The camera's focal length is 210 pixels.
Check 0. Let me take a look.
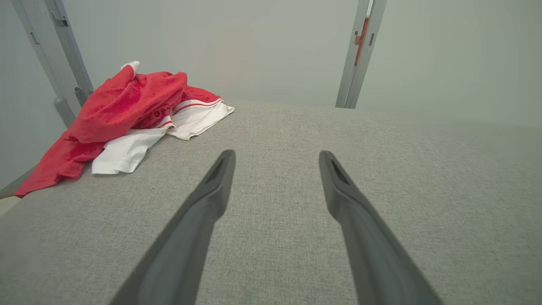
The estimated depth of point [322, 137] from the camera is 33.3 centimeters.
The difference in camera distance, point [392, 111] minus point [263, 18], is 13.1 centimeters.
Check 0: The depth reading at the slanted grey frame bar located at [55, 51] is 66.7 centimeters.
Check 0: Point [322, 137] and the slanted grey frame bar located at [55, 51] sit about 94.0 centimeters from each other.
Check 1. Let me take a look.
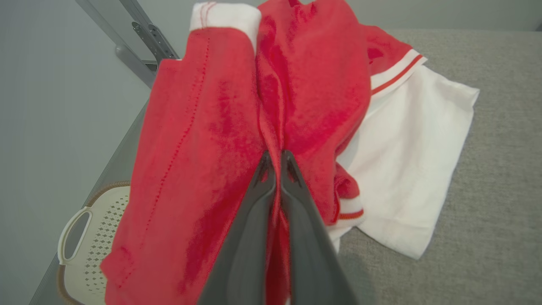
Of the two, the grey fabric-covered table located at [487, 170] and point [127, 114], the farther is point [127, 114].
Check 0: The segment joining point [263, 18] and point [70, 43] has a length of 70.2 centimeters.
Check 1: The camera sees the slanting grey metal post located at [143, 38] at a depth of 59.9 centimeters.
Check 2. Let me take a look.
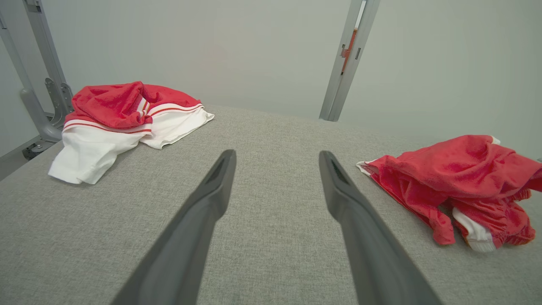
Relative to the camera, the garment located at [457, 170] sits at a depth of 22.3 centimeters.
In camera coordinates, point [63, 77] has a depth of 73.6 centimeters.
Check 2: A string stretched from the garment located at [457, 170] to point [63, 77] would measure 114.2 centimeters.
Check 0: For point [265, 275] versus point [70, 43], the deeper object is point [70, 43].
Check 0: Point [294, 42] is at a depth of 66.4 centimeters.
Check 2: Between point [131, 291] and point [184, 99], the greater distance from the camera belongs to point [184, 99].
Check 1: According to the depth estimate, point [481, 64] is 15.8 centimeters from the camera.
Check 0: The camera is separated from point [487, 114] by 73.0 centimeters.
